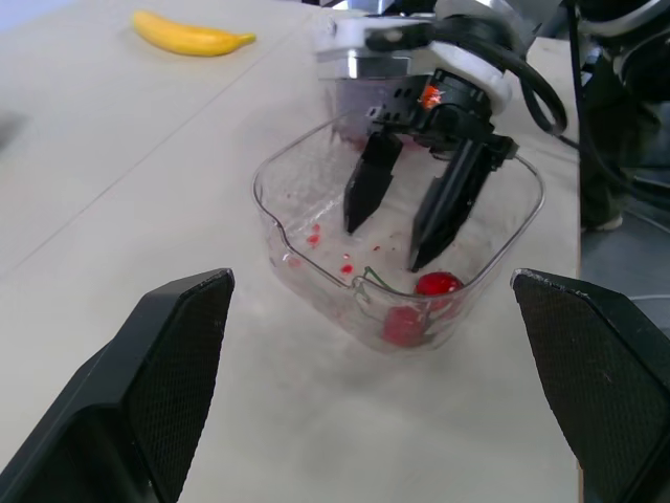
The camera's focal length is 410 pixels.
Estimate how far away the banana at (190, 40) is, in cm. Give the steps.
Real size ≈ 3.6 cm
Opposite edges: (188, 54), (194, 26)
Size in the image = √((194 − 188)² + (54 − 26)²) = 29 px
Depth = focal length × real size ÷ size in the image = 410 × 3.6 ÷ 29 = 50.9 cm
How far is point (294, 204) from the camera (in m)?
0.334
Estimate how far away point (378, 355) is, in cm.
25.5
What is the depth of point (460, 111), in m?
0.208
